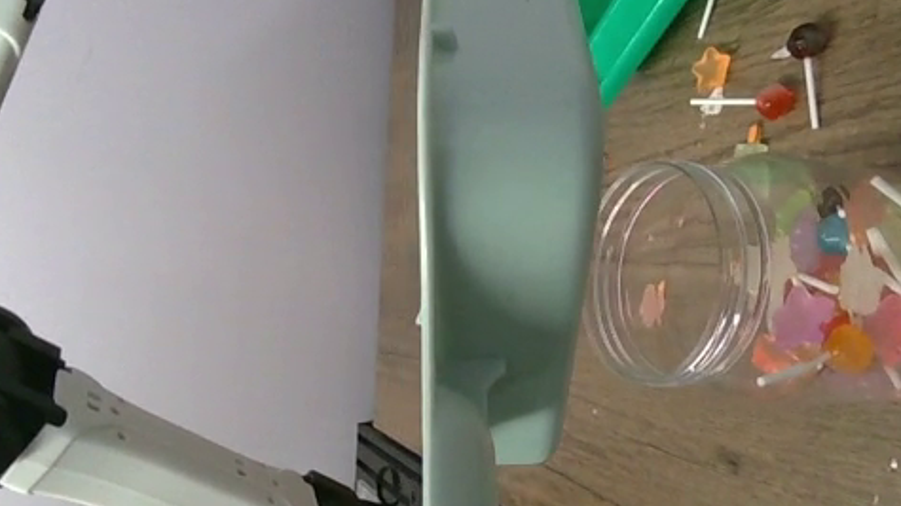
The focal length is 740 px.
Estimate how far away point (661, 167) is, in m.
0.201
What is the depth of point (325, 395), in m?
0.859
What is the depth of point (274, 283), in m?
0.826
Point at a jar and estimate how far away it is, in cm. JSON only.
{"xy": [763, 273], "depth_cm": 18.8}
